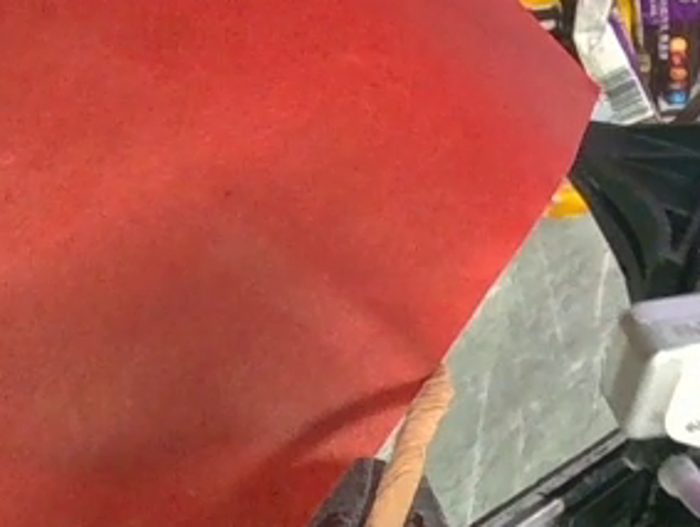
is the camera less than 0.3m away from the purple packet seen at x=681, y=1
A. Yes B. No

B.

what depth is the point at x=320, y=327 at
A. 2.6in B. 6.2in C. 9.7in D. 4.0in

B.

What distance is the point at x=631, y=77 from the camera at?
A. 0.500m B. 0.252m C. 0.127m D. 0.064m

A.

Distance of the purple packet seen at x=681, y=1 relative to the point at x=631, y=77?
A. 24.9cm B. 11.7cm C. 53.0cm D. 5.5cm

D.

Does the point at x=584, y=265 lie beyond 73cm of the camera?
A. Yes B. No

B.

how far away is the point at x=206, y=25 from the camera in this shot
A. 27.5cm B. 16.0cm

B.

